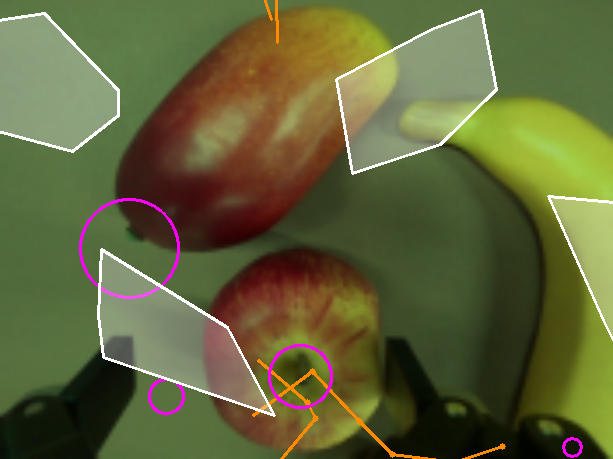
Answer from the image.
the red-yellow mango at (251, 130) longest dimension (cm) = 11.4
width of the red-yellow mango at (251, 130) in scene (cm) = 6.1
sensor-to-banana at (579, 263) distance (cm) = 16.8
